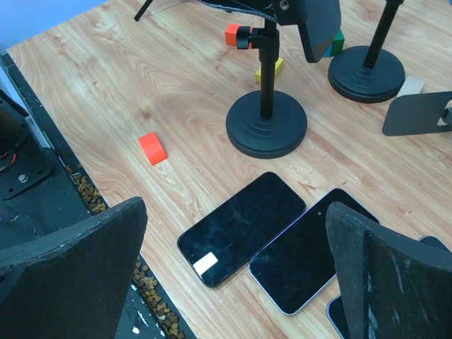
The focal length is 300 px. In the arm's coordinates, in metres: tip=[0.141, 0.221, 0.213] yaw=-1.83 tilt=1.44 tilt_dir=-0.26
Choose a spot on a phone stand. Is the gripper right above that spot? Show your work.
Phone stand: at (367, 75)
Spot straight below the gripper: (255, 285)
Offset right in the picture ≈ 0.171 m
Offset up in the picture ≈ 0.284 m
Picture right, in the arm's axes = (cos(yaw), sin(yaw)) = (cos(-1.83), sin(-1.83)) = (-0.256, -0.967)
Picture up, in the arm's axes = (-sin(yaw), cos(yaw)) = (0.967, -0.256)
Move = offset right * picture right + offset up * picture up = 0.171 * (-0.256, -0.967) + 0.284 * (0.967, -0.256) = (0.231, -0.238) m
Target = tip + move = (0.141, 0.221) + (0.231, -0.238) = (0.372, -0.017) m
Length of the move = sqrt(0.231^2 + (-0.238)^2) = 0.332 m
Lined up (within 0.02 m)? 0.332 >= 0.02, so no
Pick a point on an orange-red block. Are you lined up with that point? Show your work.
Orange-red block: at (151, 145)
Spot straight below the gripper: (255, 285)
Offset right in the picture ≈ -0.138 m
Offset up in the picture ≈ 0.183 m
Picture right, in the arm's axes = (cos(yaw), sin(yaw)) = (cos(-1.83), sin(-1.83)) = (-0.256, -0.967)
Picture up, in the arm's axes = (-sin(yaw), cos(yaw)) = (0.967, -0.256)
Move = offset right * picture right + offset up * picture up = -0.138 * (-0.256, -0.967) + 0.183 * (0.967, -0.256) = (0.212, 0.087) m
Target = tip + move = (0.141, 0.221) + (0.212, 0.087) = (0.353, 0.308) m
Length of the move = sqrt(0.212^2 + 0.087^2) = 0.229 m
Lined up (within 0.02 m)? 0.229 >= 0.02, so no
